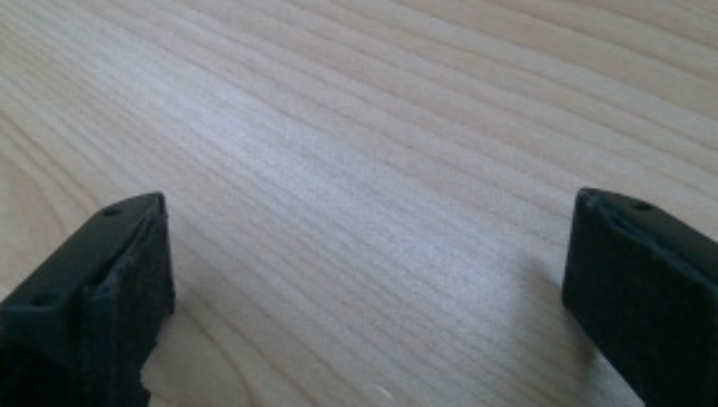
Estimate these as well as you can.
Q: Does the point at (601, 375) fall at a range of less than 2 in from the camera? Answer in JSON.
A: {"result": false}
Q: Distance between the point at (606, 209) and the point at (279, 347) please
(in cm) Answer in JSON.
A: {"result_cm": 6.0}
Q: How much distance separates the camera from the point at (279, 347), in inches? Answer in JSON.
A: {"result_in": 4.0}
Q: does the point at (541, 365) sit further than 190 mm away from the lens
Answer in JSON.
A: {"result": false}
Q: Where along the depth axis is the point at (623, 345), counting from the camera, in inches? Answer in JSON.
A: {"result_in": 3.1}
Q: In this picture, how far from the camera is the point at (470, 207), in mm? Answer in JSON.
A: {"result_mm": 115}
